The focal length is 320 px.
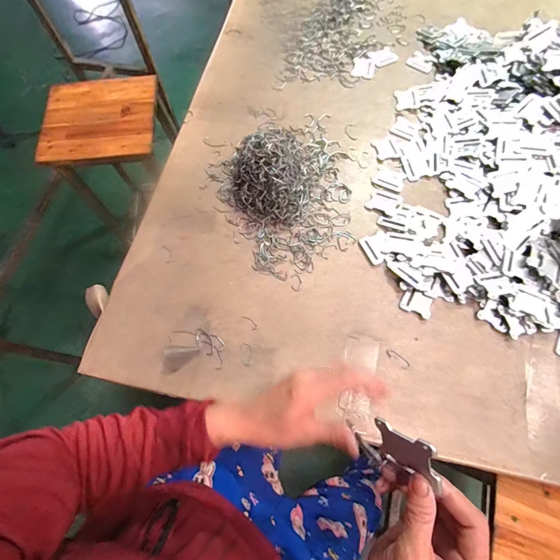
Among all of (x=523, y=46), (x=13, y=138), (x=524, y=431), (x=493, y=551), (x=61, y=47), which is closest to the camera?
(x=524, y=431)

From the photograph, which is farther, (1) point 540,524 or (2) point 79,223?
(2) point 79,223

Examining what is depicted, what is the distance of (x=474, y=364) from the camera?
450 mm

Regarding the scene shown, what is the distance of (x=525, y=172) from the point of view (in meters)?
0.522

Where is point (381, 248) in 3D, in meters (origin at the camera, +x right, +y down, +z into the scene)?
(0.164, -0.051, 0.511)

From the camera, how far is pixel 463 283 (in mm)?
473

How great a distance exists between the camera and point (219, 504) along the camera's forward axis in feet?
1.368

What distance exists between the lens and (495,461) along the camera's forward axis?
408 millimetres

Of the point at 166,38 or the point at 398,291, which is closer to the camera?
the point at 398,291

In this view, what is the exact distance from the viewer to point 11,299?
4.160ft

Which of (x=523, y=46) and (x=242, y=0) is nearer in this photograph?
(x=523, y=46)

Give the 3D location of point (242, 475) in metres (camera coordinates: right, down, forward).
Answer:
(-0.060, 0.310, 0.503)

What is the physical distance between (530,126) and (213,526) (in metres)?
0.758

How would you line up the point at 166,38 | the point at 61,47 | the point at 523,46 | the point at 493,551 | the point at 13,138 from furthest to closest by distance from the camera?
the point at 166,38, the point at 13,138, the point at 61,47, the point at 523,46, the point at 493,551

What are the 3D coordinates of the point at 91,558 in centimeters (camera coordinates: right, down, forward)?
(-16.0, 23.7, 27.0)

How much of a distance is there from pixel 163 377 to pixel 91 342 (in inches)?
4.86

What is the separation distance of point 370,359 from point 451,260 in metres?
0.199

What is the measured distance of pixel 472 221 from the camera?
0.522 meters

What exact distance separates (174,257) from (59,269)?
1.148 meters

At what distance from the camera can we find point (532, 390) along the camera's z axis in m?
0.439

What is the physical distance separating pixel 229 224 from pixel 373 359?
1.030 ft

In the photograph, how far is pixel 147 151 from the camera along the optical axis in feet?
2.685

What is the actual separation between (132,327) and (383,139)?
55.0 cm
